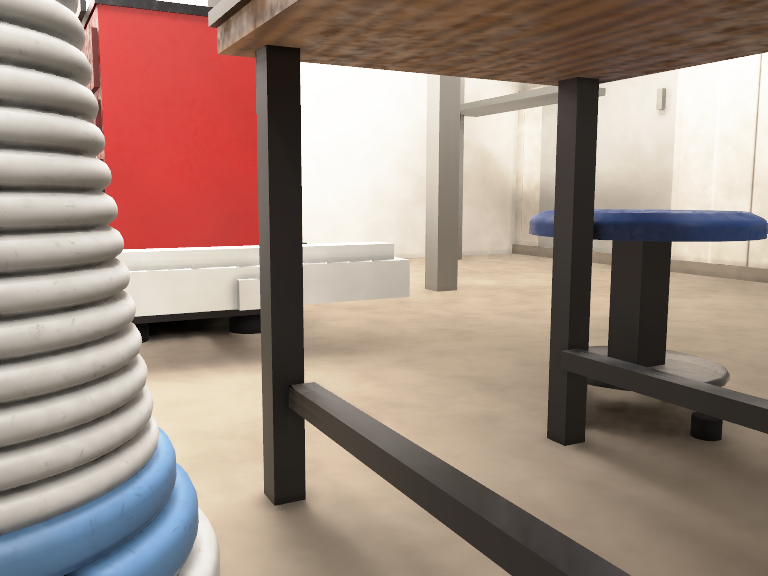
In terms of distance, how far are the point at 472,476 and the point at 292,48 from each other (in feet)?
2.879

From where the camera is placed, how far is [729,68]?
15.810ft

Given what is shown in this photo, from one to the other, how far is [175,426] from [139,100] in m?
1.392

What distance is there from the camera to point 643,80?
215.35 inches

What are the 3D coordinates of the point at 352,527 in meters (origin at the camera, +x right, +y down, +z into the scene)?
(-0.053, 0.405, 1.207)

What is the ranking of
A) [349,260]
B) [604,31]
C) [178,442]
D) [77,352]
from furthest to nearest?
[349,260] → [178,442] → [604,31] → [77,352]

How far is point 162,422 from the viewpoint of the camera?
1762mm

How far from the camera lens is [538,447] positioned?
1.593m

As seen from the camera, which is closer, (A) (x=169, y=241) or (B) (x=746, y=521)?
(B) (x=746, y=521)

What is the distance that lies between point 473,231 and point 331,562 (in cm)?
580.7

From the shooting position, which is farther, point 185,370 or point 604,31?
point 185,370

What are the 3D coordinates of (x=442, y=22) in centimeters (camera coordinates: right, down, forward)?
(8.5, -38.4, 103.3)

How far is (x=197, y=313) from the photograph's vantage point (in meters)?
2.766

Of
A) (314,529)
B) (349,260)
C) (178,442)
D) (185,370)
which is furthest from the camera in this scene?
(349,260)

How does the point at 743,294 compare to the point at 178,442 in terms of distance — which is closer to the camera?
the point at 178,442

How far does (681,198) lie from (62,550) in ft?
17.311

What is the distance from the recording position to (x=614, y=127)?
5.757 meters

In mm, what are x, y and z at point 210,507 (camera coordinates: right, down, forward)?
(-312, 394, 1283)

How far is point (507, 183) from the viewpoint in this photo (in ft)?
22.516

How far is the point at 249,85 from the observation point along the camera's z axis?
2778 mm

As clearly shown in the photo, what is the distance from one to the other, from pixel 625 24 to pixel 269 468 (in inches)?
37.23

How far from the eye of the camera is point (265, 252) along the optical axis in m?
1.253

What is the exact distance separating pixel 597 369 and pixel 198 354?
1.515 metres
